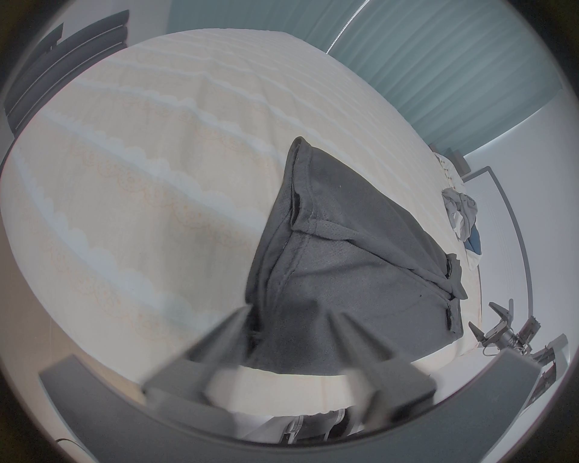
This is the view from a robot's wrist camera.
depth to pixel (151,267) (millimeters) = 75
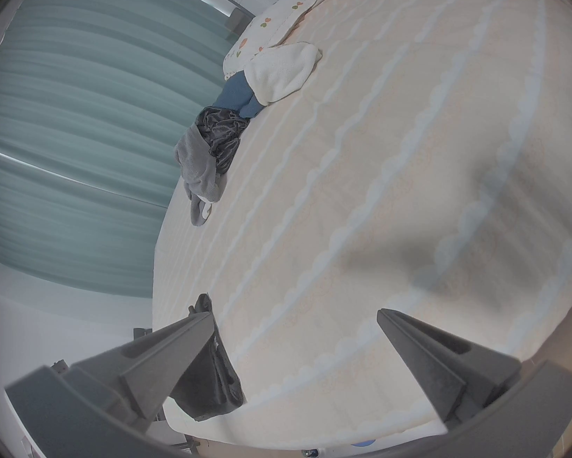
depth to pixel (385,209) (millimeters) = 136
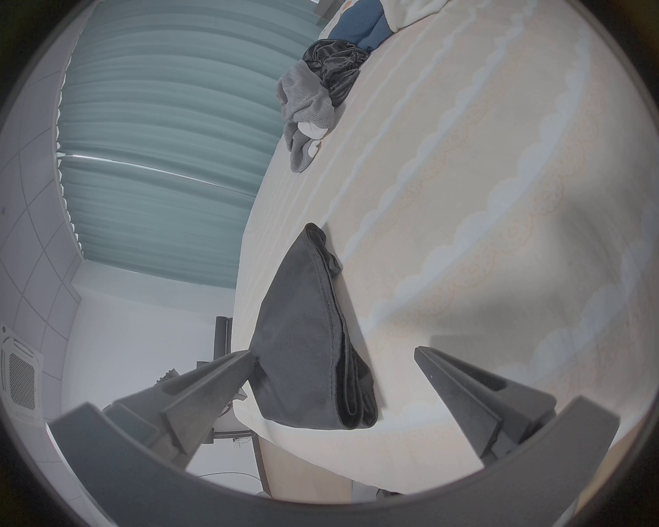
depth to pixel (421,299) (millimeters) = 106
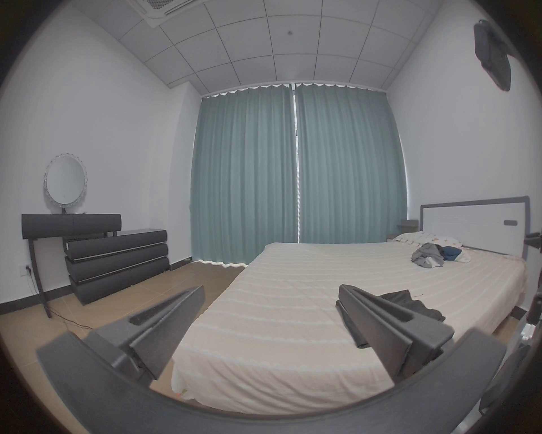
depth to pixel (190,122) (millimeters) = 1935
